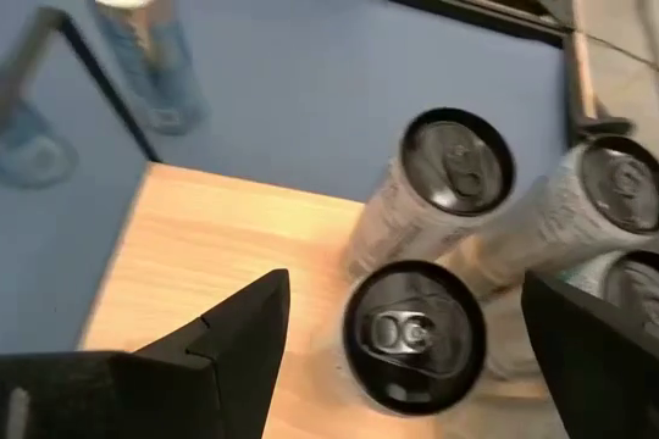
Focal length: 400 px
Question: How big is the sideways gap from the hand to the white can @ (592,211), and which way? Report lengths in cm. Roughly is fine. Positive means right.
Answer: 9

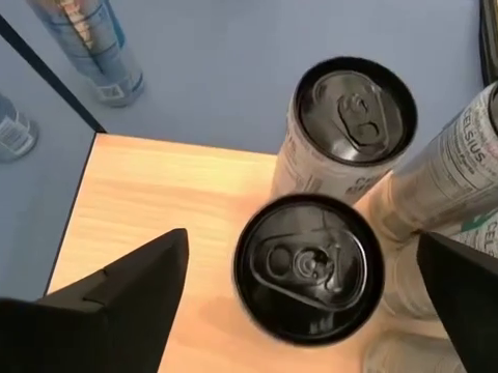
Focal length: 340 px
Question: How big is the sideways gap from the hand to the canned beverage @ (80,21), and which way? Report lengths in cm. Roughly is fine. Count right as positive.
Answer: -16

